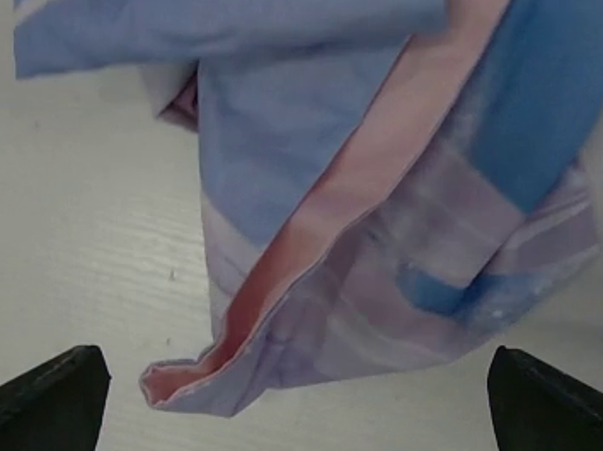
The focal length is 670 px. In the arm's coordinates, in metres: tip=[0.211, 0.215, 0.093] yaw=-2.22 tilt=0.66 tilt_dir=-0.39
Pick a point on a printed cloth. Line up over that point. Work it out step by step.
Printed cloth: at (404, 31)
Where the gripper would land: (343, 284)
Gap right in the image ≈ 0.019 m
Gap up in the image ≈ 0.076 m
Image right, in the arm's axes = (cos(yaw), sin(yaw)) = (cos(-2.22), sin(-2.22)) = (-0.605, -0.797)
Image up, in the arm's axes = (-sin(yaw), cos(yaw)) = (0.797, -0.605)
Move = gap right · image right + gap up · image up = 0.019 · (-0.605, -0.797) + 0.076 · (0.797, -0.605) = (0.049, -0.061) m
Goal = tip + move = (0.211, 0.215) + (0.049, -0.061) = (0.260, 0.154) m
Length of the move = √(0.049² + (-0.061)²) = 0.078 m
Lined up before the move (within 0.02 m)? 0.078 ≥ 0.02, so no
